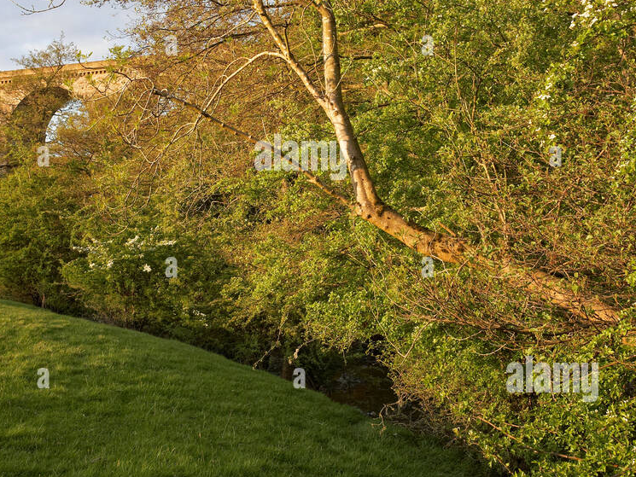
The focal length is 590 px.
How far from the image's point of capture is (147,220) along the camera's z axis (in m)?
14.7

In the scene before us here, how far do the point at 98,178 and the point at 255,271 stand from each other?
300cm

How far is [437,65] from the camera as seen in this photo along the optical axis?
7.16 m

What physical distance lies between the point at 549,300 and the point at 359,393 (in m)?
7.96

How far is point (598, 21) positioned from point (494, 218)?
250 cm

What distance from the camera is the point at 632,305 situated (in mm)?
5271

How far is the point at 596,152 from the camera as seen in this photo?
19.6 feet

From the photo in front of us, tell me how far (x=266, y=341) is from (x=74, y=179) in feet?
30.1

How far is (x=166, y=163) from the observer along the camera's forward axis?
8.16m

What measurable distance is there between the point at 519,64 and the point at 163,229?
7068 millimetres

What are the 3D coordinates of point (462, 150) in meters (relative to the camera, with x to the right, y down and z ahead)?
(1.59, -0.98, 6.46)

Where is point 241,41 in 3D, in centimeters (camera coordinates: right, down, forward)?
(-140, -358, 1033)

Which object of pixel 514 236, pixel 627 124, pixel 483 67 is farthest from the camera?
pixel 483 67

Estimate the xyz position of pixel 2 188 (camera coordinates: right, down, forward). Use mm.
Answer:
(-10878, -1749, 19741)

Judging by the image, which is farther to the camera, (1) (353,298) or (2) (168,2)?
(2) (168,2)

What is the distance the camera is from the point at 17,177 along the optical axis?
1943 centimetres

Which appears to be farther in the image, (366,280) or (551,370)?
(366,280)

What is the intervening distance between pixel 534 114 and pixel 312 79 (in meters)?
3.33

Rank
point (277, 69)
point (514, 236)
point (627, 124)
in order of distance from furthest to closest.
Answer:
point (277, 69) > point (514, 236) > point (627, 124)

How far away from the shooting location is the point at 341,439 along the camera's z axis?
8.69m

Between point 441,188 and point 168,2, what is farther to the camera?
point 168,2

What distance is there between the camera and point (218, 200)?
1123 cm

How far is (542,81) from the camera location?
587cm
